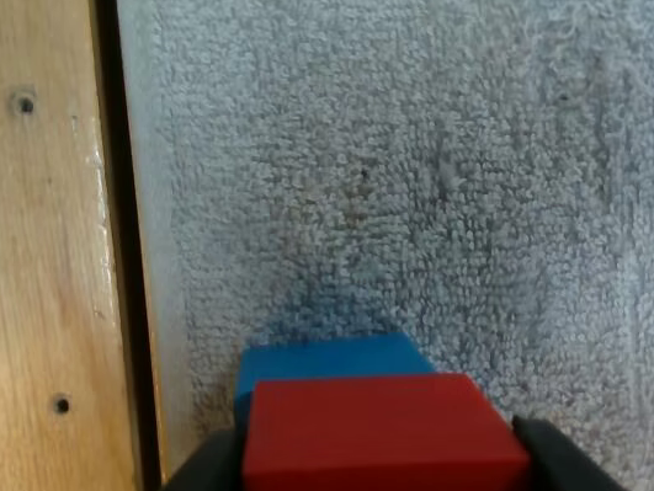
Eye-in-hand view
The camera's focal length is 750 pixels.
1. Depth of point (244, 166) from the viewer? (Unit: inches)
Roughly 6.5 inches
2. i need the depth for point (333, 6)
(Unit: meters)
Roughly 0.163 meters
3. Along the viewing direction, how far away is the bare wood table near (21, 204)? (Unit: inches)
Roughly 6.1 inches
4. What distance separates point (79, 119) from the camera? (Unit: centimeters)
Roughly 15.6 centimeters
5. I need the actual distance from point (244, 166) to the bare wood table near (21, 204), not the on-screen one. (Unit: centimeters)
Roughly 4.6 centimeters
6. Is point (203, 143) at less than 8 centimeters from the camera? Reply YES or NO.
NO
